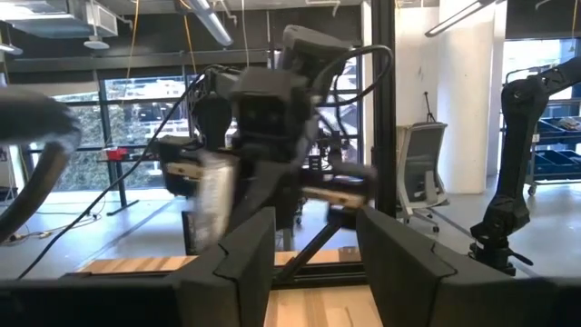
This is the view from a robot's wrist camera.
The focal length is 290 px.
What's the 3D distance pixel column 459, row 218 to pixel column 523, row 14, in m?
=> 3.28 m
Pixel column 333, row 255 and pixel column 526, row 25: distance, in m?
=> 5.33 m
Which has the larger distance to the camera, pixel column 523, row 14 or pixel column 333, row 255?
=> pixel column 523, row 14
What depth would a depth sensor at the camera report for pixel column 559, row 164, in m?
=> 4.07 m
